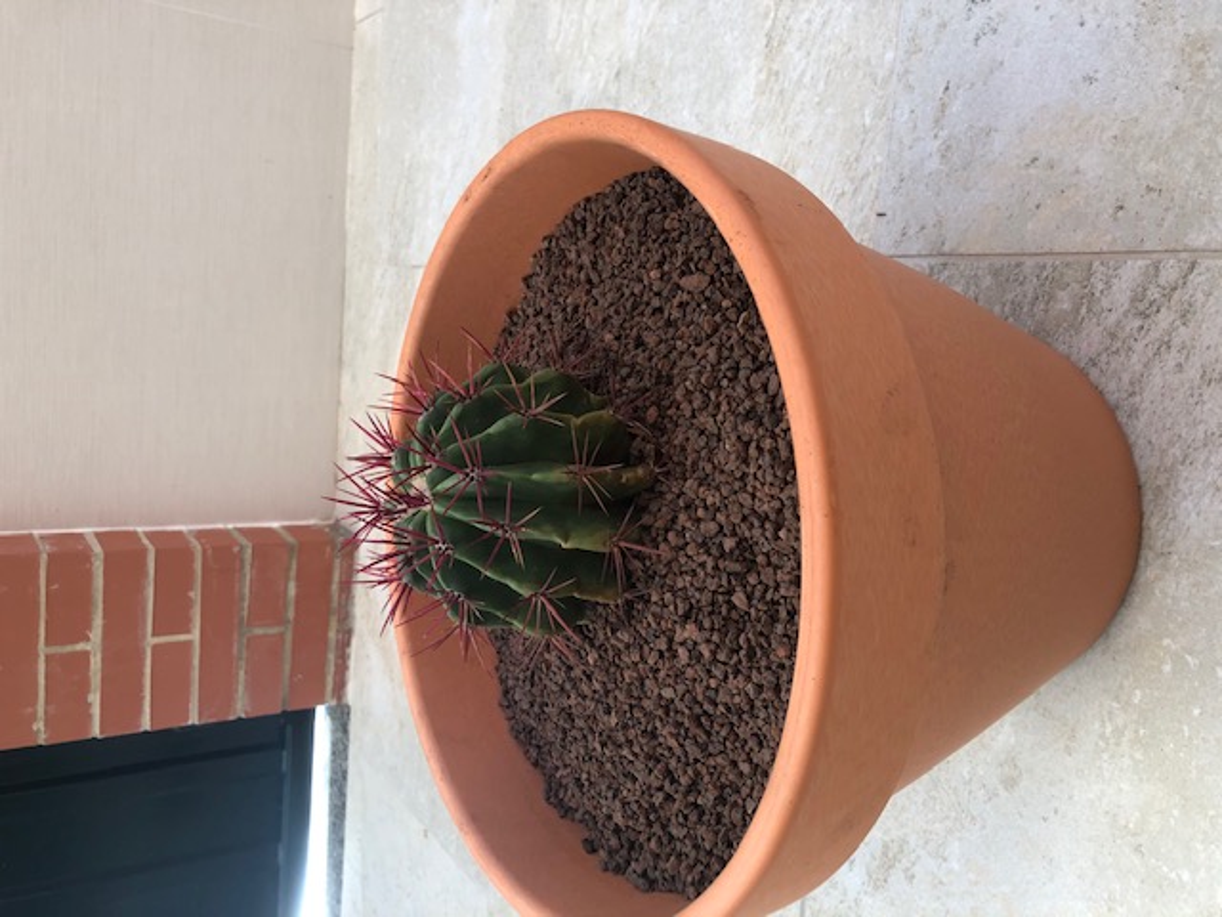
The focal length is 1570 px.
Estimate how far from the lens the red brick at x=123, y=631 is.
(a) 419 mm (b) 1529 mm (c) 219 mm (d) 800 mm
b
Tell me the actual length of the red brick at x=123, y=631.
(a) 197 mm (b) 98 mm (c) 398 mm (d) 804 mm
a
